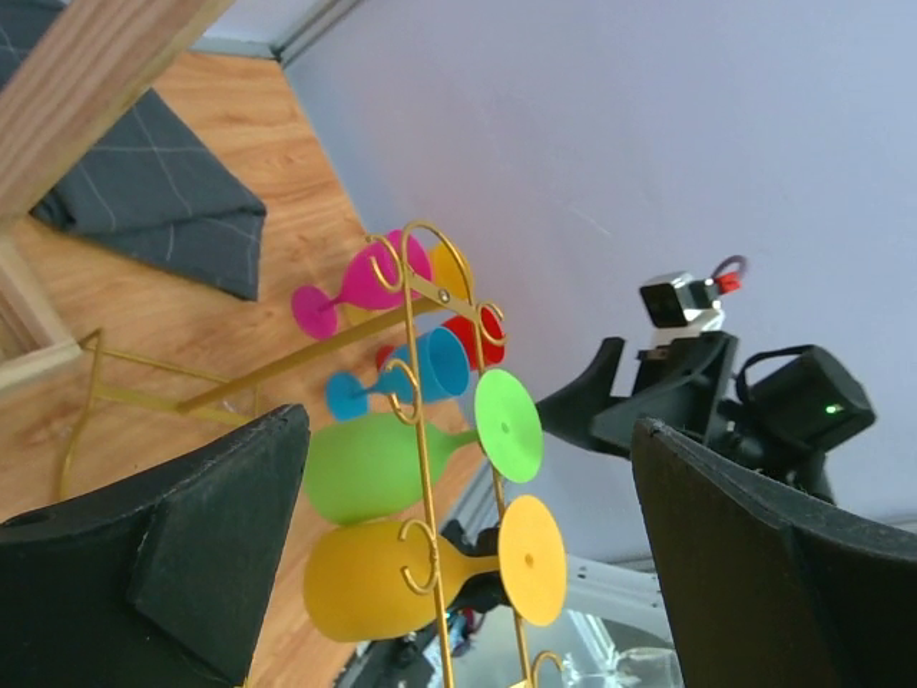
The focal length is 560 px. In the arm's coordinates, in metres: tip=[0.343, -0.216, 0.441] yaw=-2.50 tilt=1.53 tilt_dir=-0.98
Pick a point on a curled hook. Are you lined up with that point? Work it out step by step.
Curled hook: at (427, 586)
Where the gripper would land if lowered vertically: left of the image
Gap right in the image ~ 0.109 m
Gap up in the image ~ -0.006 m
Image right, in the arm's axes = (cos(yaw), sin(yaw)) = (cos(-2.50), sin(-2.50)) = (-0.801, -0.598)
Image up, in the arm's axes = (-sin(yaw), cos(yaw)) = (0.598, -0.801)
Move = gap right * image right + gap up * image up = 0.109 * (-0.801, -0.598) + (-0.006) * (0.598, -0.801) = (-0.091, -0.060) m
Target = tip + move = (0.343, -0.216) + (-0.091, -0.060) = (0.252, -0.276) m
Distance to move = sqrt((-0.091)**2 + (-0.060)**2) = 0.109 m
Lined up (within 0.02 m)? 0.109 >= 0.02, so no
